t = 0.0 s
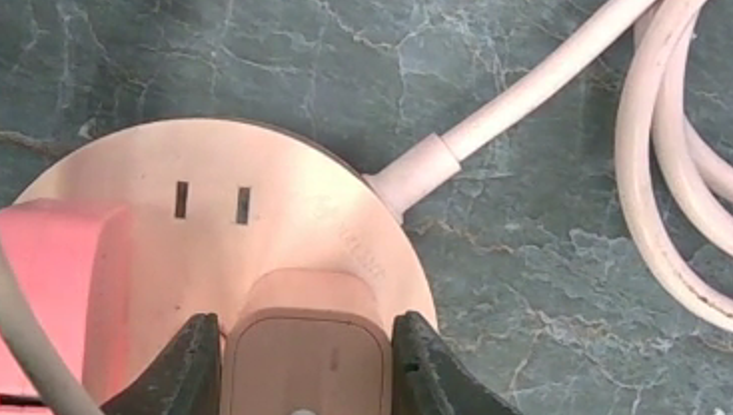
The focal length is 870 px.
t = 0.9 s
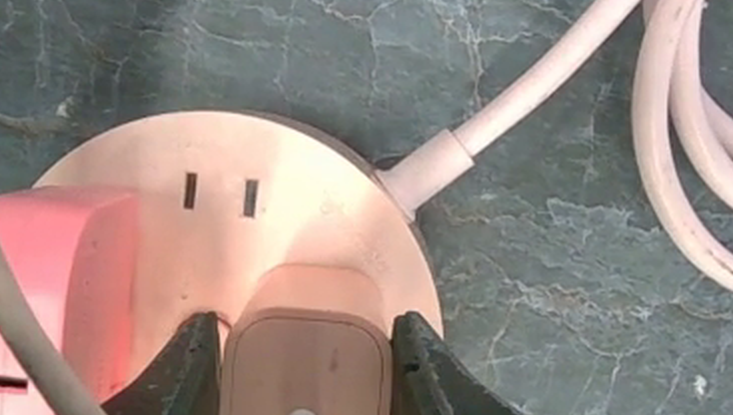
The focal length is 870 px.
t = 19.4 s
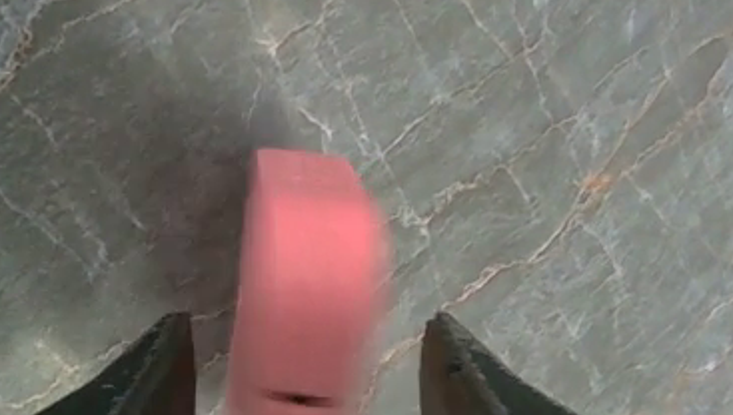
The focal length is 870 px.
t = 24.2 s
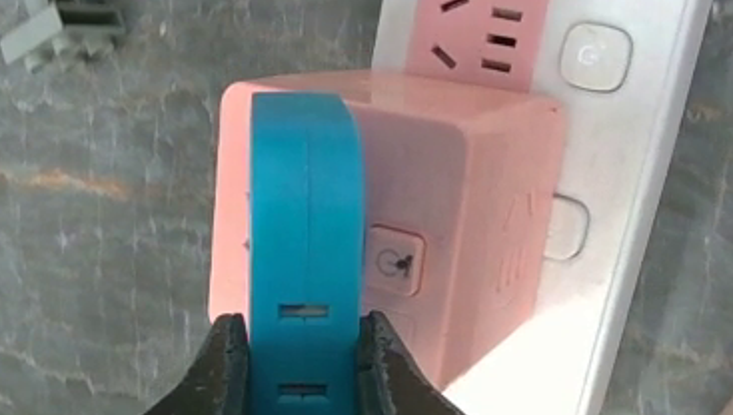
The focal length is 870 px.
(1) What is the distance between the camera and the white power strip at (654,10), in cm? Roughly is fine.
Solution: Approx. 20cm.
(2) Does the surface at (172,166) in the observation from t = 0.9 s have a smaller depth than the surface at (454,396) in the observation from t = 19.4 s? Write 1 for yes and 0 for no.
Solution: 0
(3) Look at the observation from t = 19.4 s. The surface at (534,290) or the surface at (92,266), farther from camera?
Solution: The surface at (534,290).
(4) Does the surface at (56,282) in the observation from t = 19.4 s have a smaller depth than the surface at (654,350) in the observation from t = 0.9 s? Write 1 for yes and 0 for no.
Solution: 1
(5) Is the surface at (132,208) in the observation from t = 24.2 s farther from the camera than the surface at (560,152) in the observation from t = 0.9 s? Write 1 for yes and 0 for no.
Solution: 1
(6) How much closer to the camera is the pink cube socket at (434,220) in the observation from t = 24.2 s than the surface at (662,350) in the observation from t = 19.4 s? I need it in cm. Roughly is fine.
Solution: 11cm.
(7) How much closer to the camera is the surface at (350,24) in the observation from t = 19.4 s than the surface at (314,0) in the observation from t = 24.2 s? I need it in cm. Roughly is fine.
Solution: 10cm.
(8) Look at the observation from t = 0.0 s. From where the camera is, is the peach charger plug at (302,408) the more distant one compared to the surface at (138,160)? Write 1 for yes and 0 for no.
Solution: 0
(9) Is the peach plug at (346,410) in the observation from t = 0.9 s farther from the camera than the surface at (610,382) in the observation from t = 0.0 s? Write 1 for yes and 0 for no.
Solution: 0
